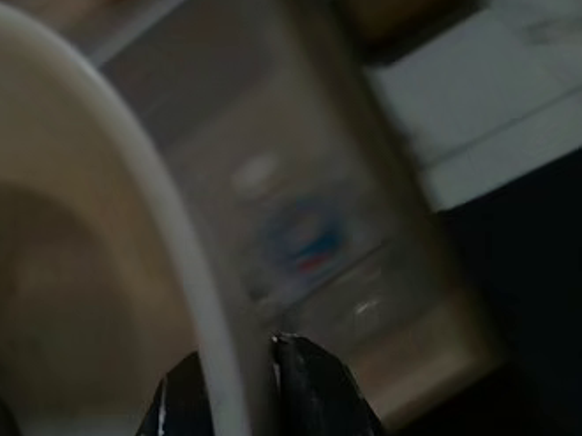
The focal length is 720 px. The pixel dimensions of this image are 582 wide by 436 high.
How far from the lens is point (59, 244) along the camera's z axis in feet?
0.445

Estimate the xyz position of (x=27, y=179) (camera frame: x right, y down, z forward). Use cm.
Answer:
(-4.9, -0.7, 13.0)

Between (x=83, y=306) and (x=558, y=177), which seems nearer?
(x=83, y=306)

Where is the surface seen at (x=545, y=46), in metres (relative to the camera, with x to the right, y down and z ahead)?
(0.363, -0.245, 1.116)

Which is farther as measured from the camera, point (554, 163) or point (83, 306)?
point (554, 163)

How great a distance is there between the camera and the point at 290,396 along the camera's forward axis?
8.7 cm

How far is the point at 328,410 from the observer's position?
8.2 cm

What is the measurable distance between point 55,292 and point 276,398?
69 mm

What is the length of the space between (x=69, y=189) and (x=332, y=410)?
0.070 meters

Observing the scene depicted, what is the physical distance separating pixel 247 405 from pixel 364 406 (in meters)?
0.018

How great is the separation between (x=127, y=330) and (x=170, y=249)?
0.059m

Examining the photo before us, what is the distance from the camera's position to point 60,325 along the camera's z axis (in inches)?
5.44

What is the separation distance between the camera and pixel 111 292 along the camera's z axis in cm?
13.2

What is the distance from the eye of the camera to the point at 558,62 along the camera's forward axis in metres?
1.089

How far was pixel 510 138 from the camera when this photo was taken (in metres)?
1.048

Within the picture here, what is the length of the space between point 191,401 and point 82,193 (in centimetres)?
5.7

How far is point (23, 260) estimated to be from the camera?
139mm

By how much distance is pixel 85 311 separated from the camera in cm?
13.6

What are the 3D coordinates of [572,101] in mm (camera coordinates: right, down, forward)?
(372, -154, 1037)
